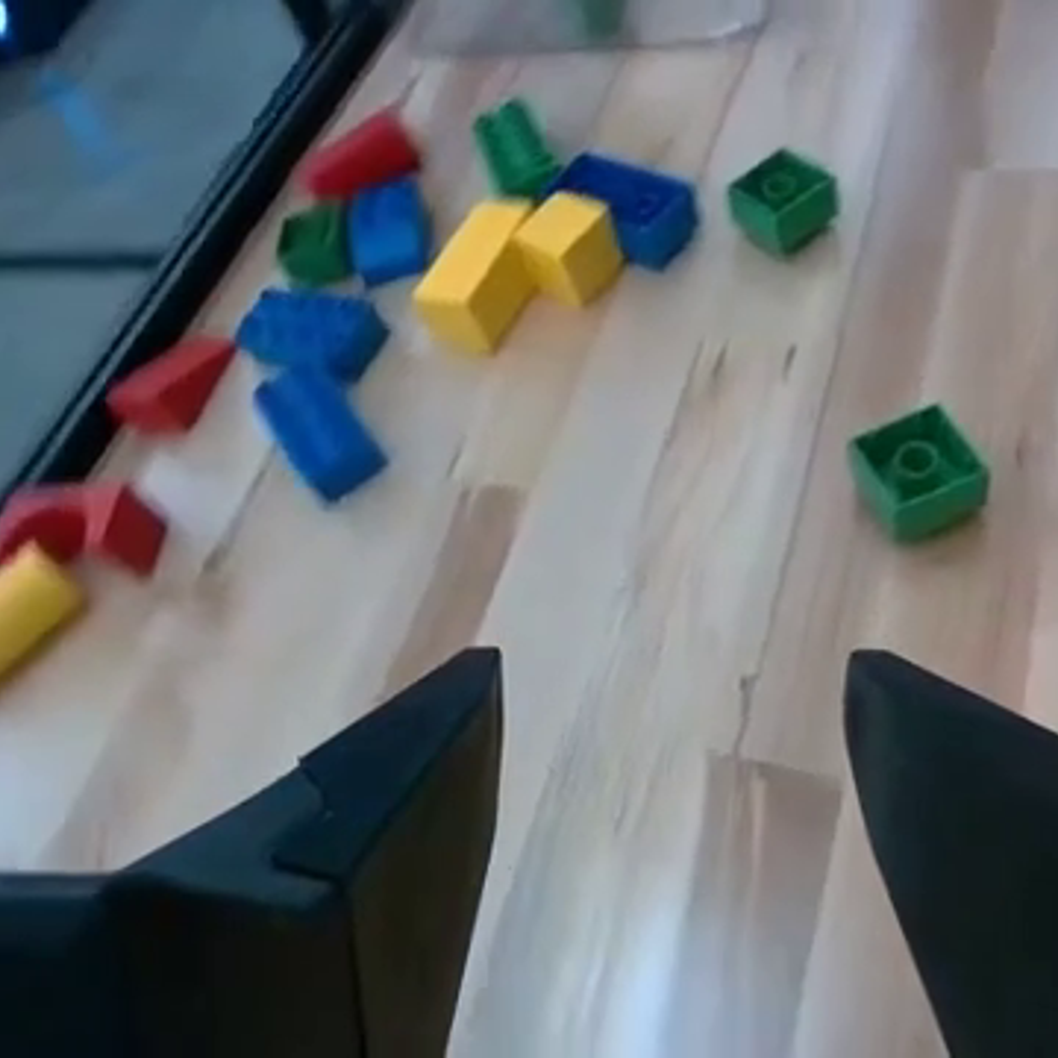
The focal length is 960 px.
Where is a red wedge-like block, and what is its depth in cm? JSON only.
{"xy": [160, 398], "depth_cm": 42.0}
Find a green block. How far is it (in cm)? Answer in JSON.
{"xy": [918, 468], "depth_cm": 30.0}
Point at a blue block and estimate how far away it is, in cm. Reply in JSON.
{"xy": [650, 201], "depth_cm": 39.7}
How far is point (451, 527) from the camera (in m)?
0.357
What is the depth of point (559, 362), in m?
0.388
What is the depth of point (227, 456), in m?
0.416
